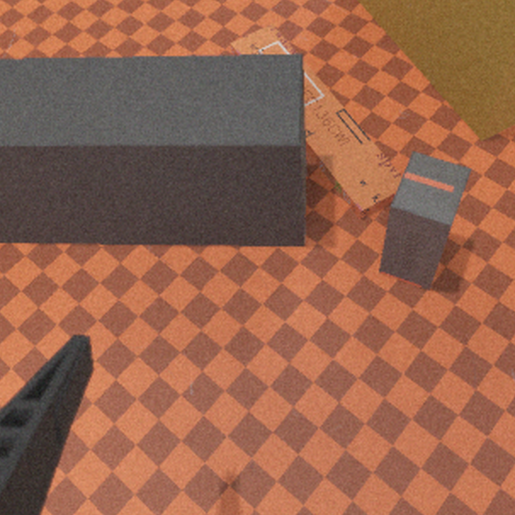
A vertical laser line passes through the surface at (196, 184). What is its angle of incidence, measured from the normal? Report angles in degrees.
90
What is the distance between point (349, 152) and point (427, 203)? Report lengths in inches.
3.2
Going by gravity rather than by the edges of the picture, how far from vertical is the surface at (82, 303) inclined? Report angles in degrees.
90
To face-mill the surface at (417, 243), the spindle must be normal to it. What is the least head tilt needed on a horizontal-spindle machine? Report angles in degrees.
0
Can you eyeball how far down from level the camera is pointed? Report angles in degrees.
63
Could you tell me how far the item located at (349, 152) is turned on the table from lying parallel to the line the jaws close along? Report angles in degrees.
59
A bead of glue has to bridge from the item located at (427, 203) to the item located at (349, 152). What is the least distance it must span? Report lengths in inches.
0.4
